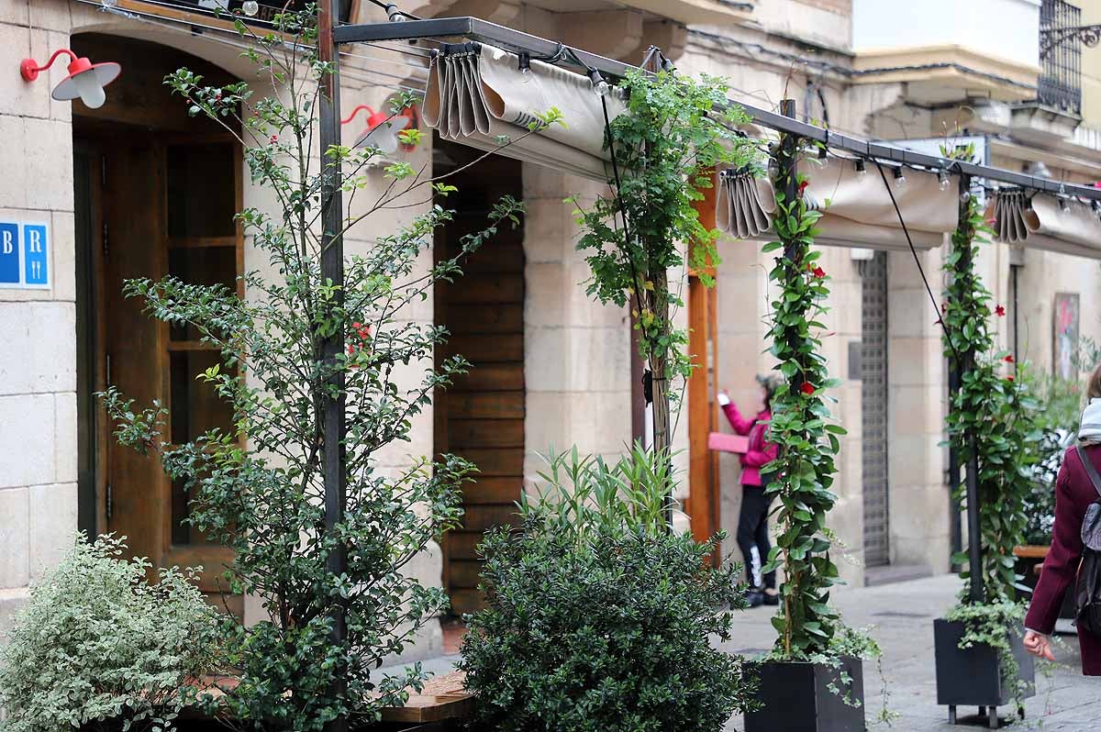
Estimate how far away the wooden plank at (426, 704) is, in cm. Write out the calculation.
Edges: (381, 720), (470, 694)
True size ≈ 32.4 cm
Size in the image = sqrt((470 - 381)^2 + (720 - 694)^2) = 93 px
Focal length ≈ 2840 px
Distance = focal length * true size / size in the image = 2840 * 32.4 / 93 = 989.4 cm
